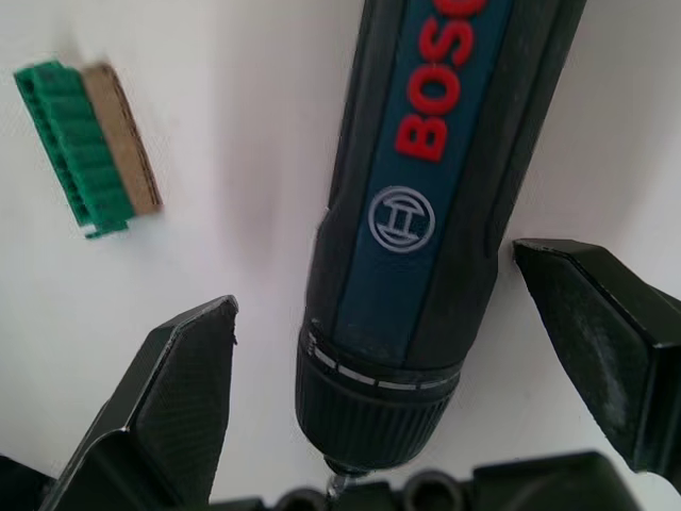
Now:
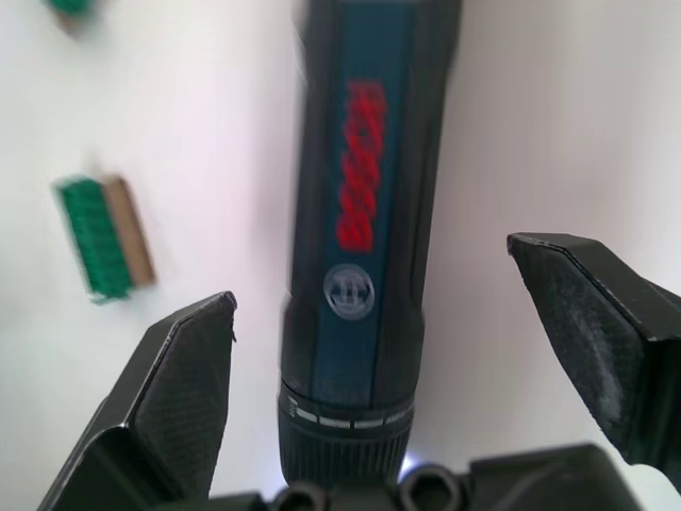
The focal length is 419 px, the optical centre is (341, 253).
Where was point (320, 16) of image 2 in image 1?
out of view
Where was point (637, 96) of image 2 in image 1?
out of view
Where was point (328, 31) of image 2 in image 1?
out of view
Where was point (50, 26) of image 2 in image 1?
out of view
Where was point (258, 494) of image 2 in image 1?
on the gripper
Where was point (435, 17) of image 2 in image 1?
out of view
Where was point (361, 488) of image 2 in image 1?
on the gripper
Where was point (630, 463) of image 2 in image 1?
on the gripper
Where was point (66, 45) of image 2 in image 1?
out of view
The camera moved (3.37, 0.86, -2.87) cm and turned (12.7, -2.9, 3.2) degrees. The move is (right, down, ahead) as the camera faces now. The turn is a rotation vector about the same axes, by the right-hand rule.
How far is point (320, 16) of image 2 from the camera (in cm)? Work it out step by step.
In image 1: out of view, so can't triangulate
Depth by eye ≈ 8.6 cm
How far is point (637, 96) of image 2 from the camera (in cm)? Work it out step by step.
In image 1: out of view, so can't triangulate
Depth by eye ≈ 9.4 cm
